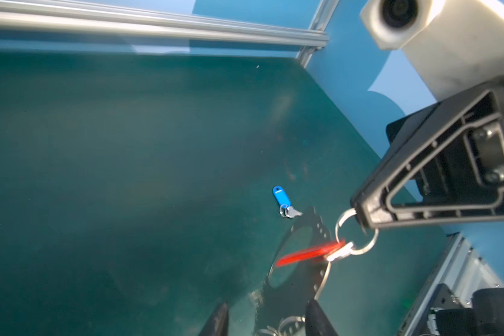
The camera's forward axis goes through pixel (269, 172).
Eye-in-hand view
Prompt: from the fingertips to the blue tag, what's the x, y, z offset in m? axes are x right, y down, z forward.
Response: 0.027, -0.054, 0.298

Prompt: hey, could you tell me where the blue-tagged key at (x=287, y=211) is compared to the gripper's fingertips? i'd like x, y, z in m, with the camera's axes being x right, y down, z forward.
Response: 0.041, -0.021, 0.288

